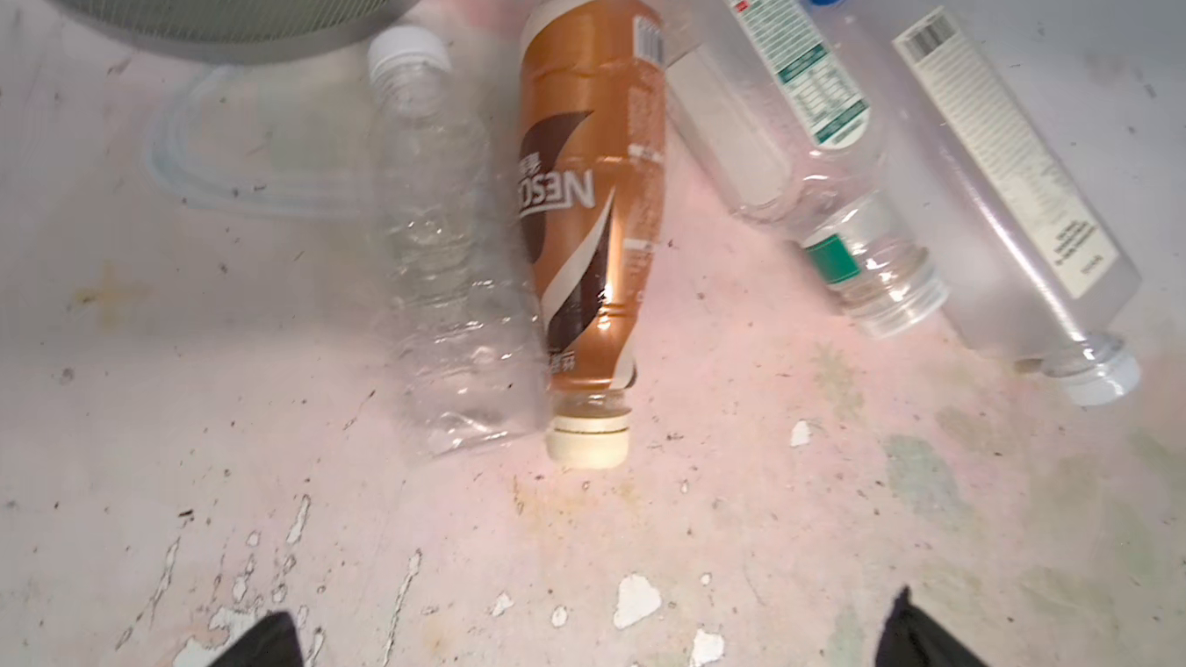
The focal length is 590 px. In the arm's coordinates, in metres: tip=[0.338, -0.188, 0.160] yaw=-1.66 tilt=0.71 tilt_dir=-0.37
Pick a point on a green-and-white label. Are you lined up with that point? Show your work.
Green-and-white label: at (821, 89)
Where the gripper would land if lowered vertically: (492, 512)
Gap right in the picture ~ 0.117 m
Gap up in the picture ~ 0.151 m
Picture right, in the arm's axes = (cos(yaw), sin(yaw)) = (cos(-1.66), sin(-1.66)) = (-0.089, -0.996)
Picture up, in the arm's axes = (-sin(yaw), cos(yaw)) = (0.996, -0.089)
Move = gap right * picture right + gap up * picture up = 0.117 * (-0.089, -0.996) + 0.151 * (0.996, -0.089) = (0.140, -0.130) m
New position = tip + move = (0.338, -0.188) + (0.140, -0.130) = (0.478, -0.318) m
Distance to move = sqrt(0.140**2 + (-0.130)**2) = 0.191 m
Lined up (within 0.02 m)? 0.191 >= 0.02, so no
